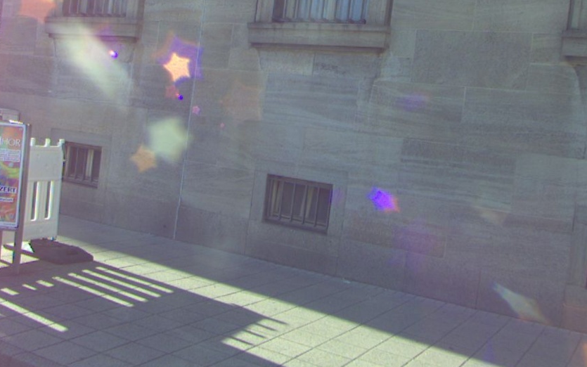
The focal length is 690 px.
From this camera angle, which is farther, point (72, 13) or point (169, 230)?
point (72, 13)

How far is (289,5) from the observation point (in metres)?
7.97

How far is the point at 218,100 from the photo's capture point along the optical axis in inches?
322

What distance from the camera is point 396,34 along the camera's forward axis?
7.18m

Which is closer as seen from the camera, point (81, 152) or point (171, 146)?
point (171, 146)

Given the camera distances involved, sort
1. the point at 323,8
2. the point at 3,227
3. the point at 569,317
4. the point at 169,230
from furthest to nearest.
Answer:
1. the point at 169,230
2. the point at 323,8
3. the point at 569,317
4. the point at 3,227

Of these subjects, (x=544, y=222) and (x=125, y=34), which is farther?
(x=125, y=34)

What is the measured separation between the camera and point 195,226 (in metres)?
8.29

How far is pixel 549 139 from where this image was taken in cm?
650

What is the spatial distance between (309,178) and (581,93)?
2.80 m

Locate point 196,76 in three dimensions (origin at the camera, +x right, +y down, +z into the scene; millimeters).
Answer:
(-1187, -1253, 8330)

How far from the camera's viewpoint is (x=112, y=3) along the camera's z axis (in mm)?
9312

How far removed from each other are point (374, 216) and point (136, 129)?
335 centimetres

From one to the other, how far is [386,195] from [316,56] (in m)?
1.66

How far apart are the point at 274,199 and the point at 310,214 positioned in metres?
0.48

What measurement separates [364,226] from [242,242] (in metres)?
1.50

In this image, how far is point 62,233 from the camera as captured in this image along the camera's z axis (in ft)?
25.8

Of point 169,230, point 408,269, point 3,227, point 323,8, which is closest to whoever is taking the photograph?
point 3,227

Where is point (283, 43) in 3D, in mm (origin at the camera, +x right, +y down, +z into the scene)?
(-116, -1495, 7663)

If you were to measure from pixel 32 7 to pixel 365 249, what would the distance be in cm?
596

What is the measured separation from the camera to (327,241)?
7495mm

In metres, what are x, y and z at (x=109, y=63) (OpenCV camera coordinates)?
(-2.44, -1.52, 8.97)

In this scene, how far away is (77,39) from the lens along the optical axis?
9.18m
